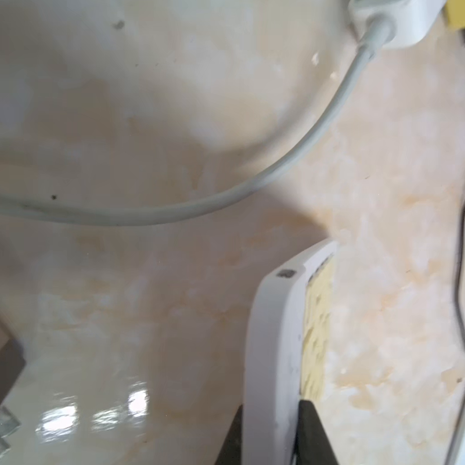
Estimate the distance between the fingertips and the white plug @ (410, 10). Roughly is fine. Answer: It measures 0.19 metres.
